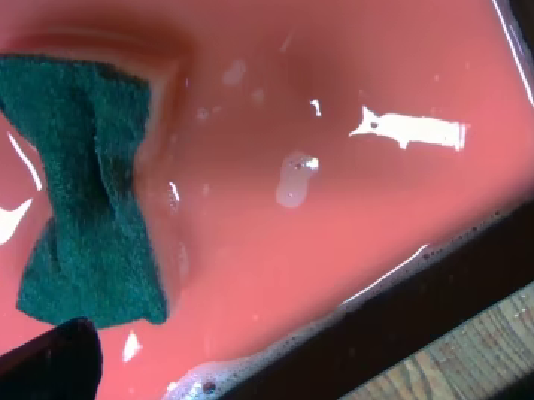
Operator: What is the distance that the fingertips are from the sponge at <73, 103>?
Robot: I'd put it at 4 inches.
